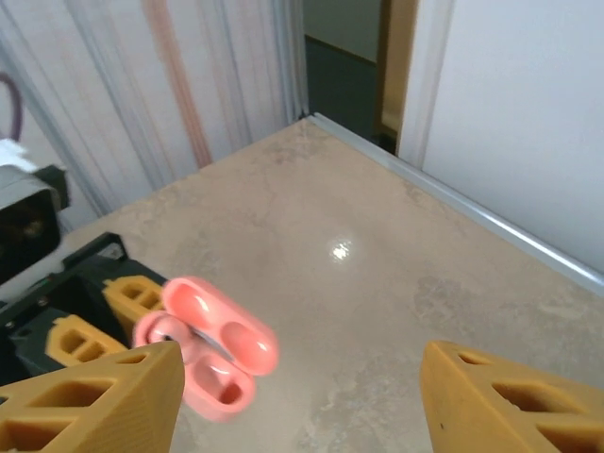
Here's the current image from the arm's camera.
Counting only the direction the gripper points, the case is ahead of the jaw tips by 5.5 centimeters.
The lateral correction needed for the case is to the left.
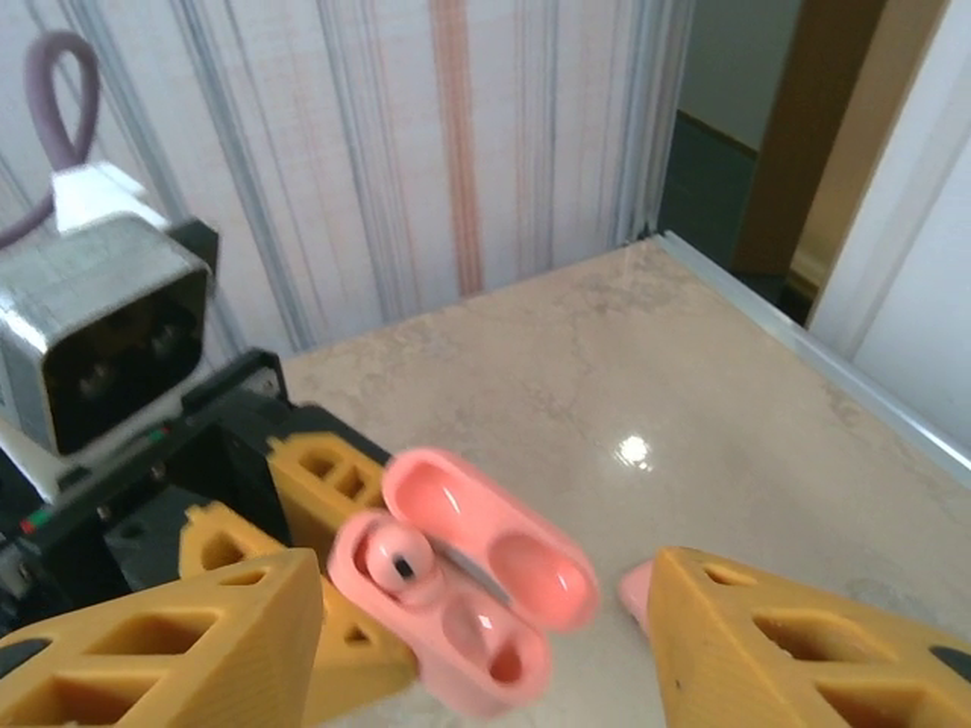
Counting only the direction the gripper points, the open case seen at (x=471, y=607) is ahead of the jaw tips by 3.4 centimeters.
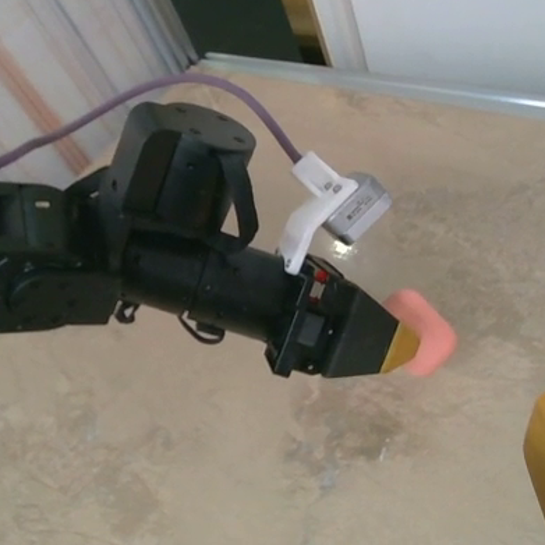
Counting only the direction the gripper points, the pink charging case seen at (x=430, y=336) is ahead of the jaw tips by 22.6 centimeters.
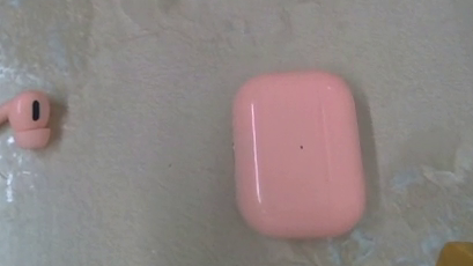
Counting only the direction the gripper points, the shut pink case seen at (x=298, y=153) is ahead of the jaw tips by 6.2 centimeters.
